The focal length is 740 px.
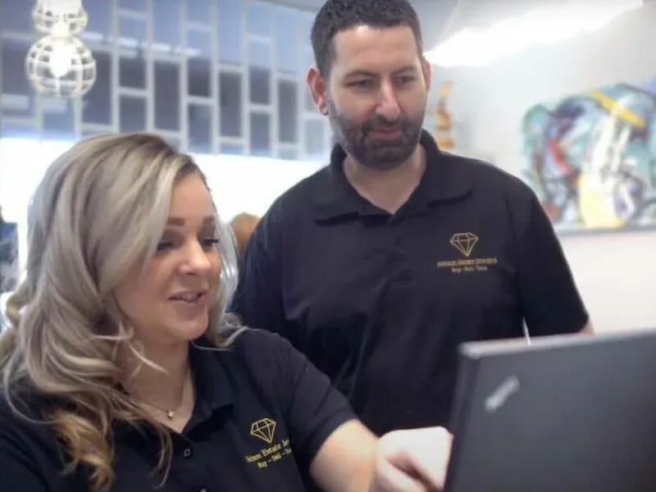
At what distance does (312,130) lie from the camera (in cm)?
425

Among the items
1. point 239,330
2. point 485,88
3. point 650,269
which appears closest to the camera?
point 239,330

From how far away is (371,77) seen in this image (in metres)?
1.43

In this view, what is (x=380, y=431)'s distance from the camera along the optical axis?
1.41 meters

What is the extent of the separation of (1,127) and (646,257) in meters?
2.89

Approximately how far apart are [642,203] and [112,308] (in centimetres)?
229

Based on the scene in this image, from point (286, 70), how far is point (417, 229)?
2.91 metres

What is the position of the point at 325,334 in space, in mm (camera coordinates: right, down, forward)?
(-6, 175, 1450)

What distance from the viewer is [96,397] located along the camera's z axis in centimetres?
105

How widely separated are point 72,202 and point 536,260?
90 centimetres

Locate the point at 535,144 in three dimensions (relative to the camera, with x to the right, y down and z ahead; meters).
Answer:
(0.93, -0.46, 3.31)

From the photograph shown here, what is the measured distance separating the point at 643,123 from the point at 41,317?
7.83 ft

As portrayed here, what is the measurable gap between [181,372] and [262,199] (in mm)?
2798

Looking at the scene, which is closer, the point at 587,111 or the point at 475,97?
the point at 587,111

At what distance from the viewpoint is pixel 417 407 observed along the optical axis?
1411mm

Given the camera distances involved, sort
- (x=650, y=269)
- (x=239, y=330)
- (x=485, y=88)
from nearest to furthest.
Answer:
1. (x=239, y=330)
2. (x=650, y=269)
3. (x=485, y=88)

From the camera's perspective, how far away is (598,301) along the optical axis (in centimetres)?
300

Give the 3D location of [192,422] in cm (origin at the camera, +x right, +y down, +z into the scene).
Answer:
(-21, 27, 112)

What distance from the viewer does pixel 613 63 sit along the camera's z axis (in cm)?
295

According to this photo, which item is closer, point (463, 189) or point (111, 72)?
point (463, 189)

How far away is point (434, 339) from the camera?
141cm

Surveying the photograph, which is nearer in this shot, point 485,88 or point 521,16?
point 521,16

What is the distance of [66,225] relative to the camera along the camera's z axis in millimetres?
1066
